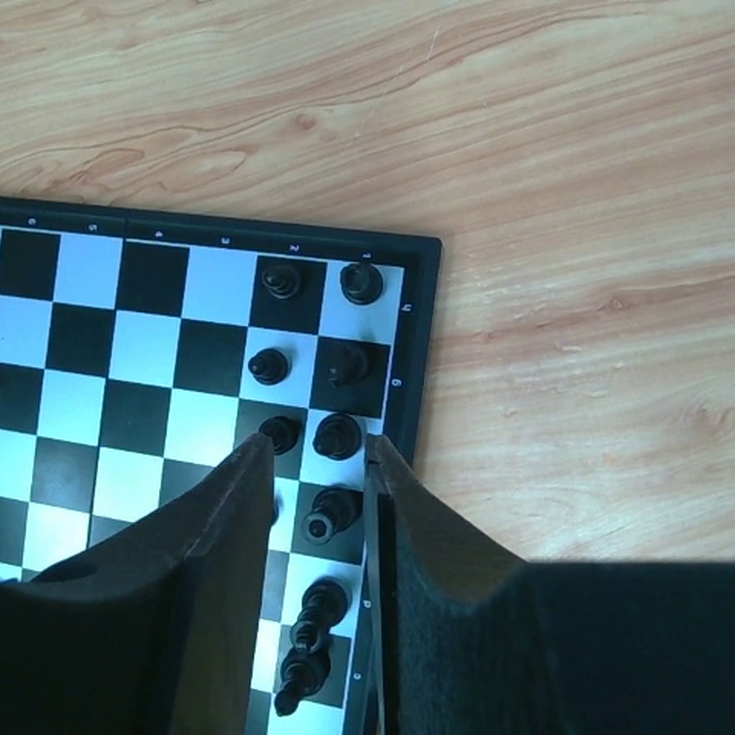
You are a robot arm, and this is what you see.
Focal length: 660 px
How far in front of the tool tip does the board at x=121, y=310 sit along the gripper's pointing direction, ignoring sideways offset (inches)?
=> Approx. 5.1 inches.
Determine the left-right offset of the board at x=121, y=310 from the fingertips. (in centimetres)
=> For the board at x=121, y=310: 9.5 centimetres to the left.
